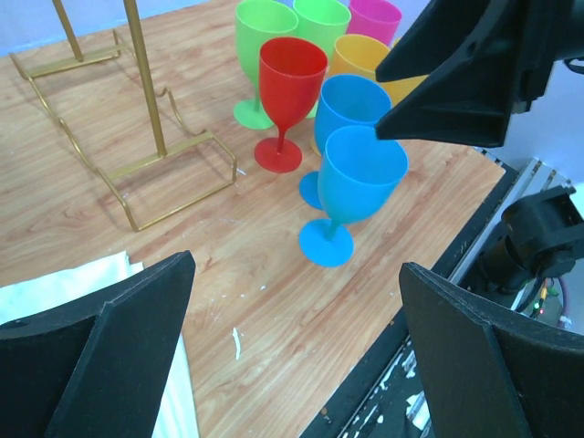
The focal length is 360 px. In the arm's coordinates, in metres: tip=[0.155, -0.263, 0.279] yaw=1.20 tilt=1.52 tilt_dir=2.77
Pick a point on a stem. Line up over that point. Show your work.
Stem: at (329, 234)
Going straight down, the gripper lands at: (249, 395)
Error right in the image ≈ 0.082 m
Error up in the image ≈ 0.195 m
Image right, in the arm's axes = (cos(yaw), sin(yaw)) = (cos(1.20), sin(1.20)) = (0.362, 0.932)
Image up, in the arm's axes = (-sin(yaw), cos(yaw)) = (-0.932, 0.362)
Move = error right * image right + error up * image up = 0.082 * (0.362, 0.932) + 0.195 * (-0.932, 0.362) = (-0.152, 0.147) m
New position = tip + move = (0.155, -0.263) + (-0.152, 0.147) = (0.003, -0.116) m
Distance to move = sqrt((-0.152)^2 + 0.147^2) = 0.211 m
Lined up to begin with (within 0.02 m)? 0.211 >= 0.02, so no
